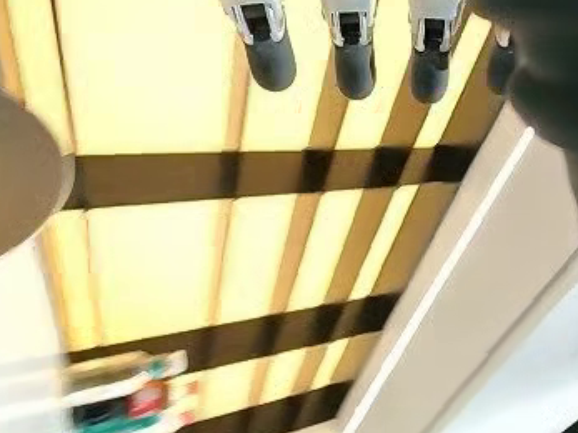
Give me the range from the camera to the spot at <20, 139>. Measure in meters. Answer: Roughly 0.422 meters.
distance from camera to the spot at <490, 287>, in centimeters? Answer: I'd say 102.4 centimeters.
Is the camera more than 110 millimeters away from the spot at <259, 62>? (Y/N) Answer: Y
